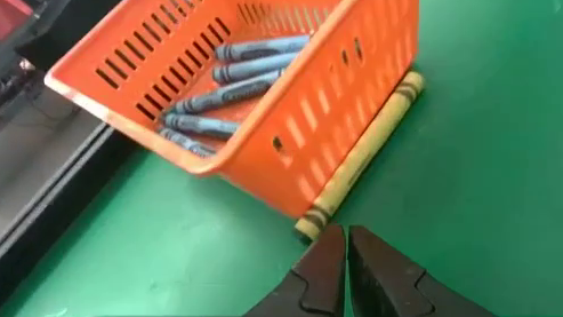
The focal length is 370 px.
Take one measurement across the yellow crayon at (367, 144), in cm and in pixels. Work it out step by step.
True size ≈ 7.8 cm
Edges: (301, 239), (418, 73)
Apparent size = √((418 − 301)² + (239 − 73)²) = 203 px
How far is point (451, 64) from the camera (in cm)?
15.0
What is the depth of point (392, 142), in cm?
14.1
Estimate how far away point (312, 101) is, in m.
0.10
